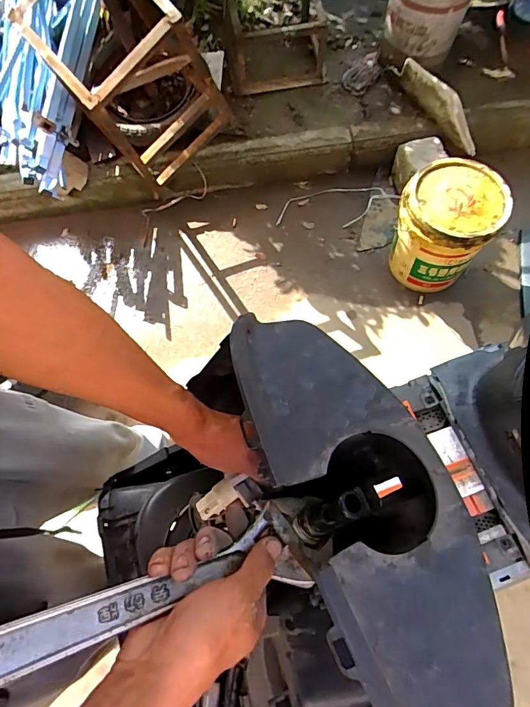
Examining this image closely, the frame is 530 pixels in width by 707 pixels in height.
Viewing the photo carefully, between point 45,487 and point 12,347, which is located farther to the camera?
point 45,487

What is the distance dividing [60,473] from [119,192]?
137.9cm

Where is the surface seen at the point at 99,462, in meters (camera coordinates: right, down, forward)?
(-0.285, 0.188, 0.721)

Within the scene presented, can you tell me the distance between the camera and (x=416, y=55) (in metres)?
1.467

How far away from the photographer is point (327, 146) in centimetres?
153.9

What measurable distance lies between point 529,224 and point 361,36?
3.230 ft

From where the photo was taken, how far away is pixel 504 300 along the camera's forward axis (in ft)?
4.645

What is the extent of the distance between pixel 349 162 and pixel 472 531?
5.001ft

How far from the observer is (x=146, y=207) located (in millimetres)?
1689

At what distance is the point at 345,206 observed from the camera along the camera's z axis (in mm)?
1606

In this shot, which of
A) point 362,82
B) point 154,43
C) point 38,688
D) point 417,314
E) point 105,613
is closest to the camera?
point 105,613

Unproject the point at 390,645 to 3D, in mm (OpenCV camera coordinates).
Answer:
(78, 181, 259)

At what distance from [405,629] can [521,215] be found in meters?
1.629

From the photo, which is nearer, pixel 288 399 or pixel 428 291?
pixel 288 399

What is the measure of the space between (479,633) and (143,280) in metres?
1.510

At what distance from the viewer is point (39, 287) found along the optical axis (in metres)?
0.309

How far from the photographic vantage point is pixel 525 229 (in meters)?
1.473

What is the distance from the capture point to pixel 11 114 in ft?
5.161

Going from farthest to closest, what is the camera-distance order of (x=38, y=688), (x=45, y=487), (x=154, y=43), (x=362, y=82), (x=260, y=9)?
(x=260, y=9), (x=362, y=82), (x=154, y=43), (x=45, y=487), (x=38, y=688)

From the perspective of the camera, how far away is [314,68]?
161.7 centimetres

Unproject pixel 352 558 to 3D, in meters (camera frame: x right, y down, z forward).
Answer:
(0.058, 0.136, 0.278)

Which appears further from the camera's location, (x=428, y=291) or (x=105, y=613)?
(x=428, y=291)

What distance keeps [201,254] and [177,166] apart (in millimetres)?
339
